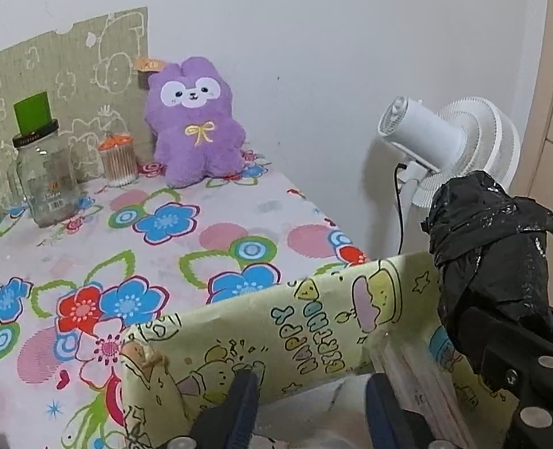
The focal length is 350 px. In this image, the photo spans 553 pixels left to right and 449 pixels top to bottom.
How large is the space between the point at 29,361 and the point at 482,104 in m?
0.81

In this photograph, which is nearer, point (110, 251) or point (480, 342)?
point (480, 342)

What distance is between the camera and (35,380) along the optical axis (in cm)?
22.5

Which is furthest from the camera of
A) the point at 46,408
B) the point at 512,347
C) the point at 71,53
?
the point at 71,53

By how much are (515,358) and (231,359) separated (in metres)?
0.13

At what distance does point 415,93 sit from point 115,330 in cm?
78.5

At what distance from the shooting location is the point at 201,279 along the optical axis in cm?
32.6

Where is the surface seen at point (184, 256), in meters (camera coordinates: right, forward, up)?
(-0.096, 0.358, -0.031)

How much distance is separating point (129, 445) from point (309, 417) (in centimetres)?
12.4

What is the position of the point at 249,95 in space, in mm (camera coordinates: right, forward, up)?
(-54, 630, 244)

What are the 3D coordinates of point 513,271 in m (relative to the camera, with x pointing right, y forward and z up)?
(0.081, 0.101, -0.013)

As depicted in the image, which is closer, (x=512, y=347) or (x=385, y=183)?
(x=512, y=347)

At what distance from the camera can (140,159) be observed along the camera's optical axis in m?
0.60

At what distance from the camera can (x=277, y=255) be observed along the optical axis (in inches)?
13.83

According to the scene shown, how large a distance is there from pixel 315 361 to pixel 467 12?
915mm

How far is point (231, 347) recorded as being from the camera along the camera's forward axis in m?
0.16

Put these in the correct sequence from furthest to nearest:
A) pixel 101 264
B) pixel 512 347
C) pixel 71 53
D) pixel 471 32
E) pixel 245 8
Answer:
pixel 471 32, pixel 245 8, pixel 71 53, pixel 101 264, pixel 512 347

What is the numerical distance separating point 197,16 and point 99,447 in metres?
0.61

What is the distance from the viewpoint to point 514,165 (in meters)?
0.53

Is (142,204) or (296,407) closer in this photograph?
(296,407)

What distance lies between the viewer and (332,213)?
2.772 feet

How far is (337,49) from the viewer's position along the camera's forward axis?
642 millimetres

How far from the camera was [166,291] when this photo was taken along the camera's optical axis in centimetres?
31.4
